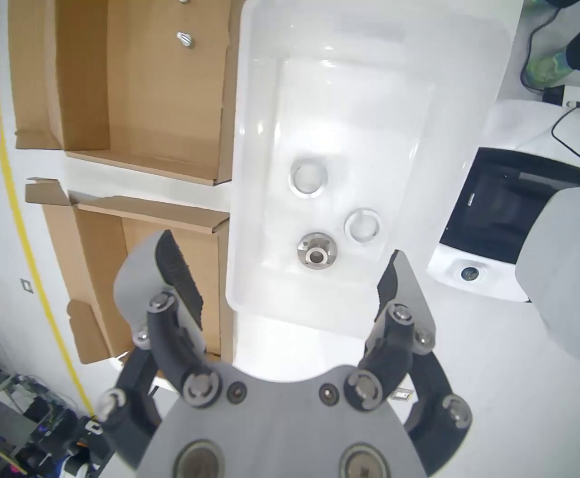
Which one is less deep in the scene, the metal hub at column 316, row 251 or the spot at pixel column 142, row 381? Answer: That's the spot at pixel column 142, row 381.
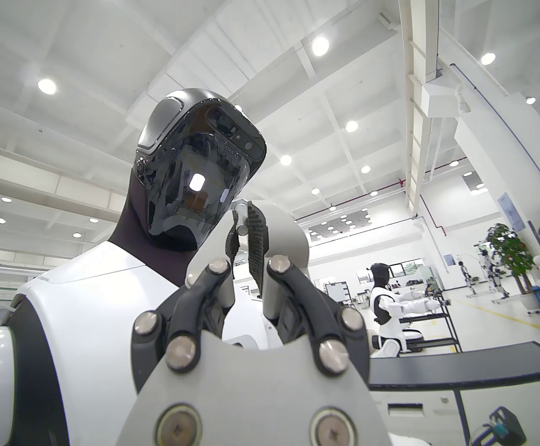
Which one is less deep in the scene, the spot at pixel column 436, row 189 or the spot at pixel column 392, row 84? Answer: That's the spot at pixel column 392, row 84.
